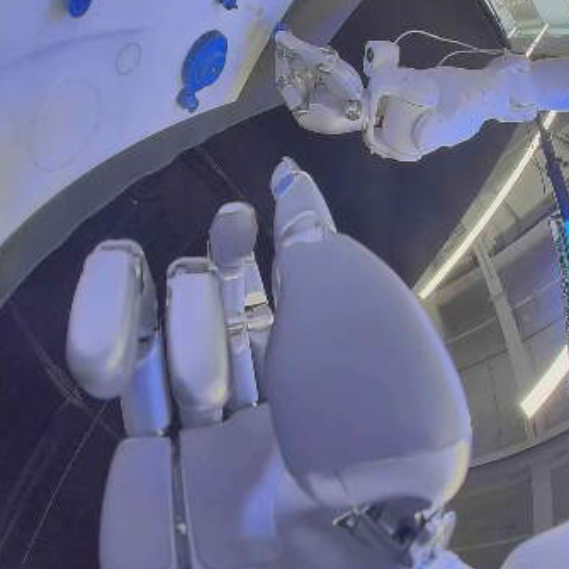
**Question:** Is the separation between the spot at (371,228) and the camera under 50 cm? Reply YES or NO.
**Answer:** NO

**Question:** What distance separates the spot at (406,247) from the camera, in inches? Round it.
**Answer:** approximately 49 in

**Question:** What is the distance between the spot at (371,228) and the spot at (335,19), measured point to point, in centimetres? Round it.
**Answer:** approximately 91 cm

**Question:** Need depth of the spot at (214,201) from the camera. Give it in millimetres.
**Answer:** approximately 787 mm

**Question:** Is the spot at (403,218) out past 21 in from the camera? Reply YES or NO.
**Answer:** YES

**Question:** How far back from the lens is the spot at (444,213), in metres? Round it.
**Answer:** approximately 1.12 m

